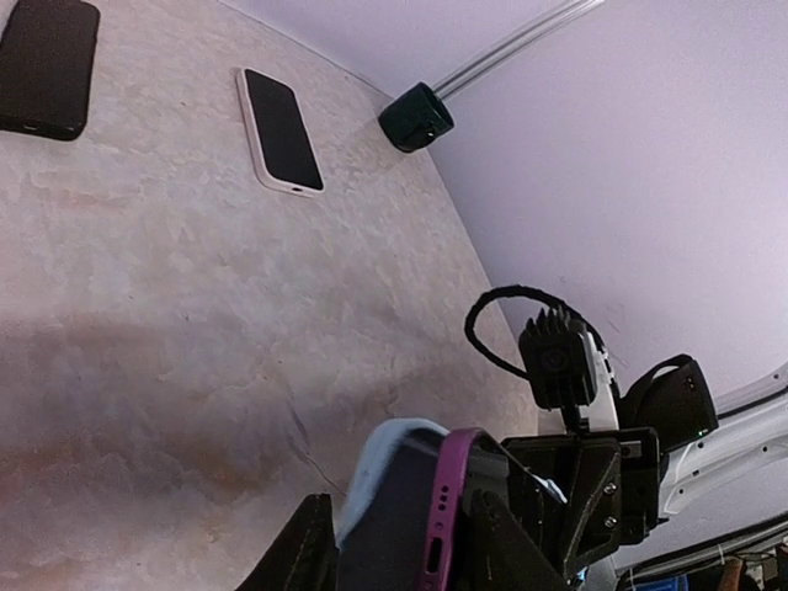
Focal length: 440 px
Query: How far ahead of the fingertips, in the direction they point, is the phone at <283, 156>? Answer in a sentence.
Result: It's 0.32 meters.
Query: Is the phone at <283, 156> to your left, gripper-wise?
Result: yes
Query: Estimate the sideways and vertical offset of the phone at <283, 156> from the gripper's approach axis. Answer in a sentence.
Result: Go 0.10 meters to the left and 0.04 meters up.
